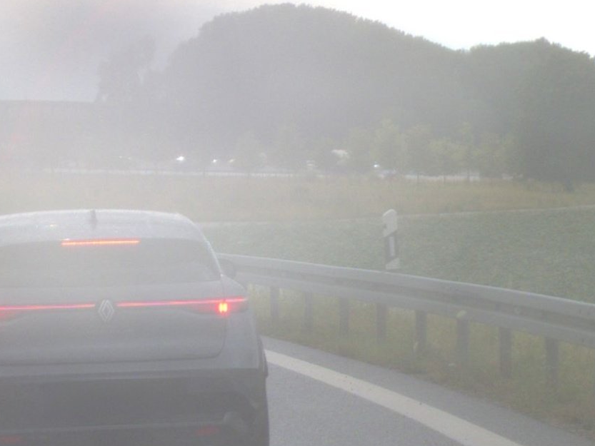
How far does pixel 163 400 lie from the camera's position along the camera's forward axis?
39.0 feet

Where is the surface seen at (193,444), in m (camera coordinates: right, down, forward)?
(-0.50, 1.07, 11.87)

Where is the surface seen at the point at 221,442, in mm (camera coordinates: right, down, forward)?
(-371, 1060, 11890)

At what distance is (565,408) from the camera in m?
17.1

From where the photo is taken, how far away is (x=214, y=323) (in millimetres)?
11937

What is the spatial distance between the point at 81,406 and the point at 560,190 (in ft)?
37.8

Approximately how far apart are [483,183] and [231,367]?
1103 centimetres

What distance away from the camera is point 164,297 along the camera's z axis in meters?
12.0

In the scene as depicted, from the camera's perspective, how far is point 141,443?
1184cm

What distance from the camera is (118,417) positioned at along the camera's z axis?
467 inches

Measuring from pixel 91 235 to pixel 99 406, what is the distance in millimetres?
825

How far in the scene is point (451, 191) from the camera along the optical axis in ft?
74.5

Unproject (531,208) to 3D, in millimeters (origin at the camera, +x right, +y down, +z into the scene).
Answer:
(2165, -139, 22645)

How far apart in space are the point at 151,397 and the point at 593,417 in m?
5.48

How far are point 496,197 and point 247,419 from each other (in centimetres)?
1090

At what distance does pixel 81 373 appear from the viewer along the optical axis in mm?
11796

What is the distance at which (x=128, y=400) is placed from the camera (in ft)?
39.0
